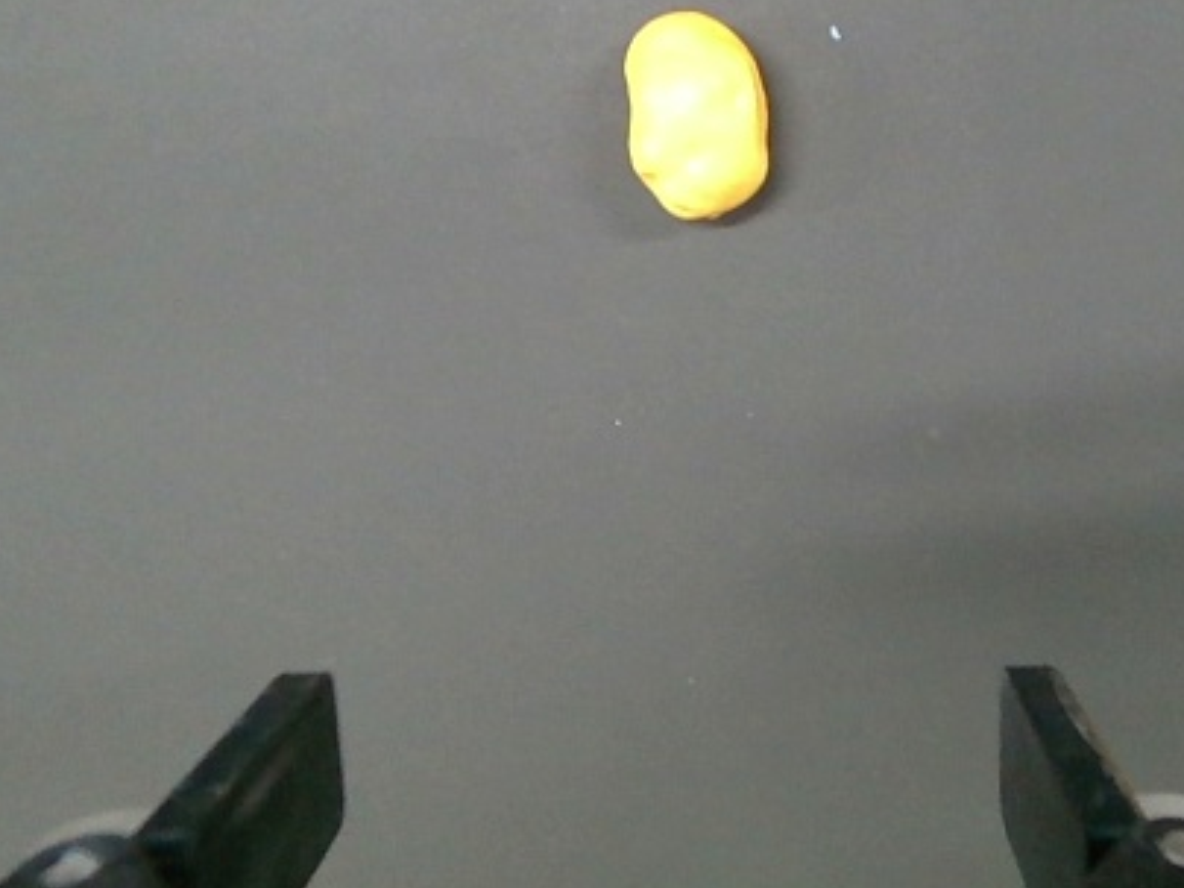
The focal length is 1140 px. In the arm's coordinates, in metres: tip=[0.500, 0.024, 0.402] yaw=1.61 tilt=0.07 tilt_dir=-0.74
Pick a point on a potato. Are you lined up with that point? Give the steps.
Potato: at (696, 115)
Going straight down, the gripper lands at: (766, 324)
Error right in the image ≈ -0.028 m
Error up in the image ≈ 0.103 m
Image right, in the arm's axes = (cos(yaw), sin(yaw)) = (cos(1.61), sin(1.61)) = (-0.039, 0.999)
Image up, in the arm's axes = (-sin(yaw), cos(yaw)) = (-0.999, -0.039)
Move = error right × image right + error up × image up = -0.028 × (-0.039, 0.999) + 0.103 × (-0.999, -0.039) = (-0.102, -0.032) m
Goal = tip + move = (0.500, 0.024) + (-0.102, -0.032) = (0.398, -0.008) m
Length of the move = √((-0.102)² + (-0.032)²) = 0.107 m
Lined up (within 0.02 m)? 0.107 ≥ 0.02, so no
